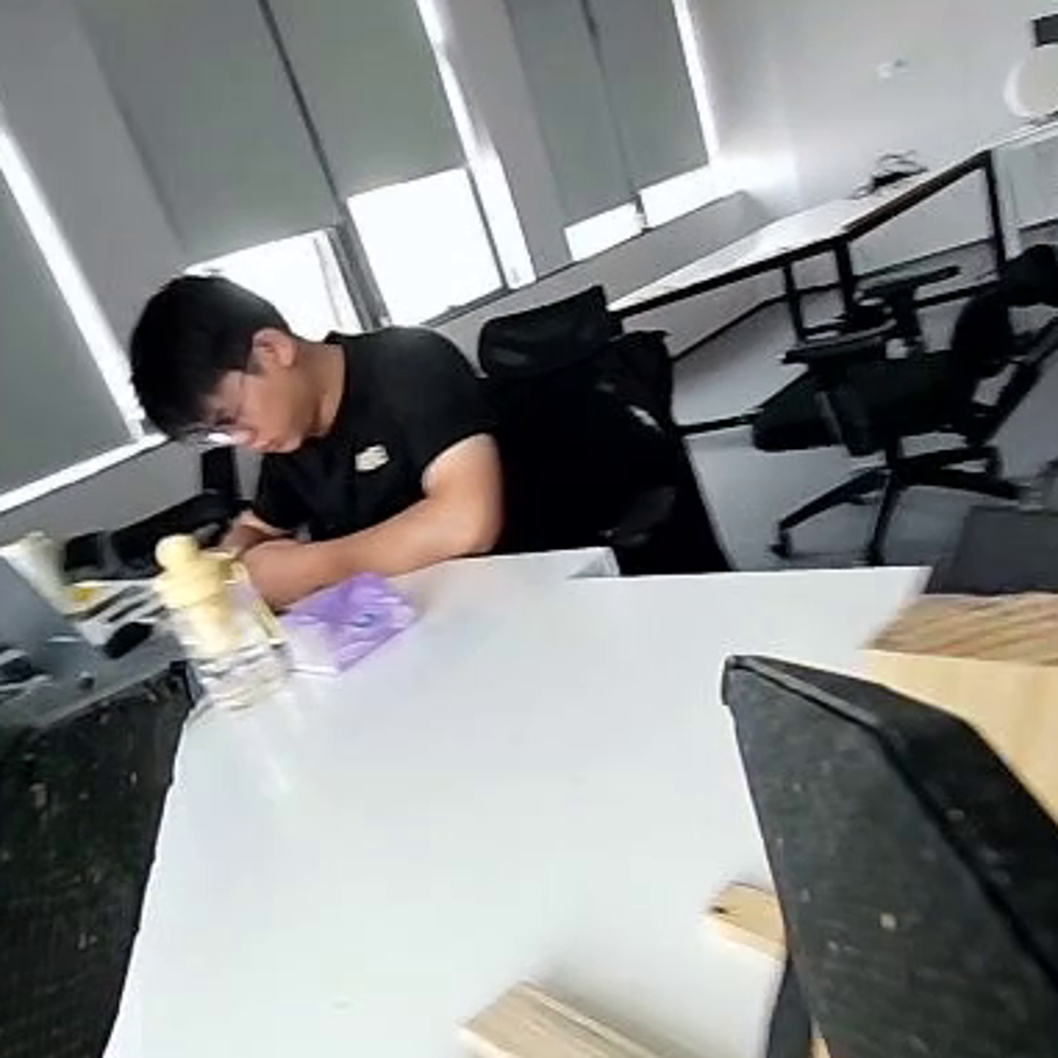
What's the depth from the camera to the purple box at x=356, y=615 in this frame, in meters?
0.885 meters
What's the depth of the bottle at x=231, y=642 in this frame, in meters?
0.857 meters
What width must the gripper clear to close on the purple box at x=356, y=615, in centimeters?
8.6 centimeters
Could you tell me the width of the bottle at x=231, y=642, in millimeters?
89 millimeters
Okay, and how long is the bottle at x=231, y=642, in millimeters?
180 millimeters
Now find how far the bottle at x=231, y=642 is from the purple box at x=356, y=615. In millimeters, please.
131 millimeters
